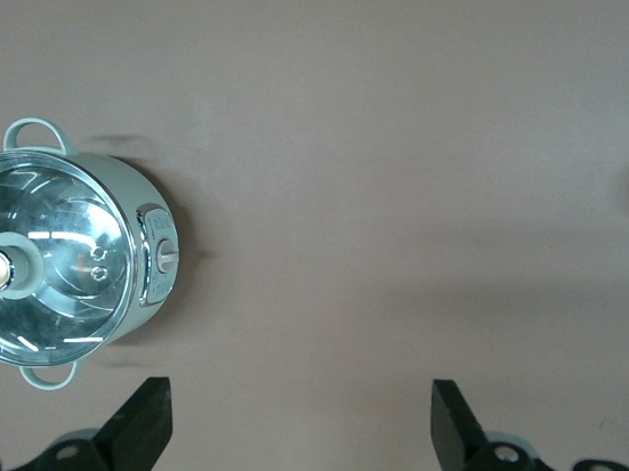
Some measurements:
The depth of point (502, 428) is 60 cm.
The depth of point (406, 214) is 58 cm.
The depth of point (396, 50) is 56 cm.
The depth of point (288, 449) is 63 cm.
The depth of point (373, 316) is 60 cm.
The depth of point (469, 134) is 57 cm.
